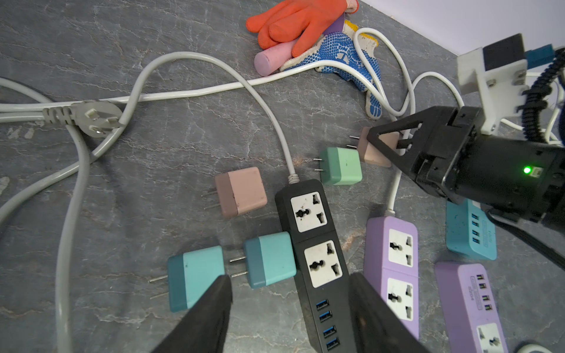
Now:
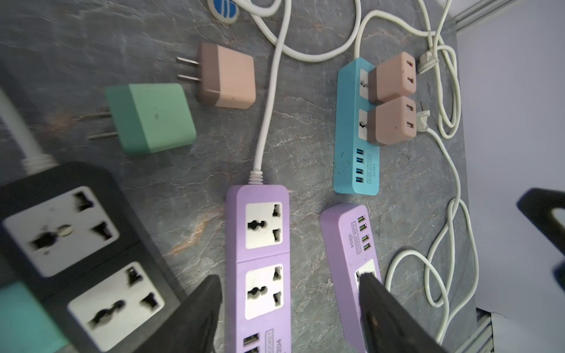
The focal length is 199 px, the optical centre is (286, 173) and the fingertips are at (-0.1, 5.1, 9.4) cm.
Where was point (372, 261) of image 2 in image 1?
[496, 326]
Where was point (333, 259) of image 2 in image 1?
[448, 310]
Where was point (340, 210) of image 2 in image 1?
[457, 263]
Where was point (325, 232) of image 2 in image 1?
[440, 281]
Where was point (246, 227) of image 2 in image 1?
[388, 244]
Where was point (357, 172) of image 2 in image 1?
[473, 233]
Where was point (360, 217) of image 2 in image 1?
[479, 275]
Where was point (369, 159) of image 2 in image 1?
[484, 225]
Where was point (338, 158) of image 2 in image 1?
[451, 219]
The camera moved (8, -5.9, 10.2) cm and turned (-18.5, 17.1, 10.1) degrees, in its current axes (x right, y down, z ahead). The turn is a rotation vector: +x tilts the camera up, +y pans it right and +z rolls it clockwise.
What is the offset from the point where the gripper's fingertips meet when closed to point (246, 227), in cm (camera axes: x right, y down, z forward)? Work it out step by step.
Same point in image 1: (388, 244)
Lens distortion: small
Corrected for the turn = (388, 244) rotated by (18.5, -17.1, -10.1) degrees = (322, 162)
Parallax in x = 322 - 246 = 76 px
Pixels from centre = 322 - 286 = 36 px
Depth = (focal length · move right - pixels from centre · move ahead) / parallax = (199 · 8 - 36 · 10.2) / 76 = (1592 - 367.2) / 76 = 1224.8 / 76 = 16.1 cm
Right of the camera ≈ -3.3 cm
Down from the camera ≈ 4.1 cm
From the fingertips = (right, down, depth) - fingertips = (-3.3, 4.1, 16.1) - (-0.1, 5.1, 9.4) = (-3.2, -1.0, 6.7) cm
Between the fingers? no
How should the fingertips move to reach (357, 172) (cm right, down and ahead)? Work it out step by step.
Same point in image 1: (473, 233)
Lens distortion: small, but non-square pixels can throw off triangulation
Depth ≈ 23.5 cm
Right of the camera = (x - centre x) · depth / focal length = (357 - 286) · 23.5 / 199 = 8.4 cm
Down from the camera = (y - centre y) · depth / focal length = (172 - 173) · 23.5 / 199 = -0.1 cm
From the fingertips = (right, down, depth) - fingertips = (8.4, -0.1, 23.5) - (-0.1, 5.1, 9.4) = (8.5, -5.2, 14.1) cm
Between the fingers? no
